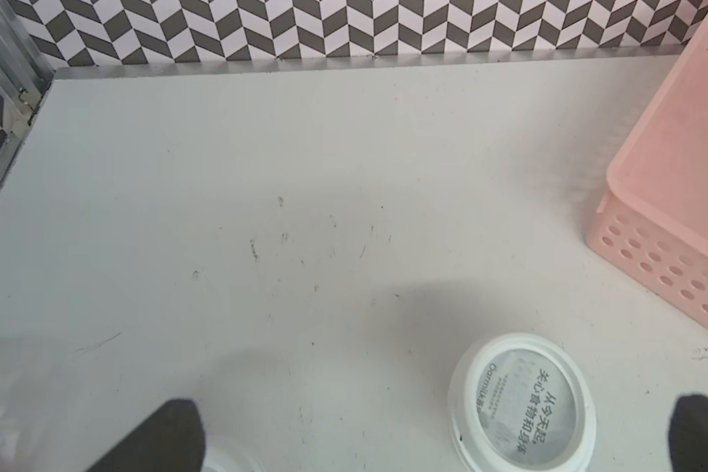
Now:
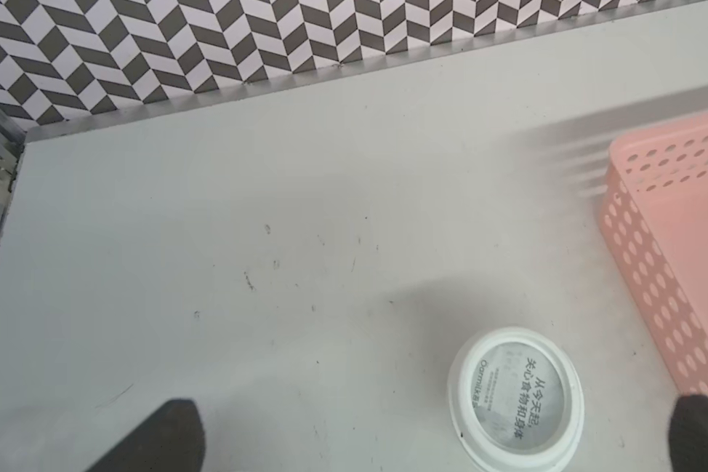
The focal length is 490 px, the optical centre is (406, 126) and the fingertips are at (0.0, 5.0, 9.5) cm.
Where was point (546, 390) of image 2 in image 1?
[556, 407]
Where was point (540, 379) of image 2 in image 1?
[551, 394]
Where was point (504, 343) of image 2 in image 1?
[516, 349]
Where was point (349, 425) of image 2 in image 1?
[338, 414]
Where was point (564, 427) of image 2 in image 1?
[574, 447]
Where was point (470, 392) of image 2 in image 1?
[475, 395]
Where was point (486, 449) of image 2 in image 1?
[488, 457]
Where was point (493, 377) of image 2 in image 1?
[501, 383]
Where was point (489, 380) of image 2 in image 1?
[496, 386]
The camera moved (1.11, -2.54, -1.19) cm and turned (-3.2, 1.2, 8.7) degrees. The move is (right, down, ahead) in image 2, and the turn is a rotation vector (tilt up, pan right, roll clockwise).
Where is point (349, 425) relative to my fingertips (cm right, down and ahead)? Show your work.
In image 1: (338, 414)
Lens distortion: small, but non-square pixels can throw off triangulation
Depth by eye ≈ 31.4 cm
Right of the camera ≈ -3.8 cm
Down from the camera ≈ 17.9 cm
Offset = (right, down, depth) − fingertips = (-3.8, 17.9, 31.4) − (0.0, 5.0, 9.5) = (-3.8, 12.9, 21.9) cm
Would closing now pinch that exact spot? no
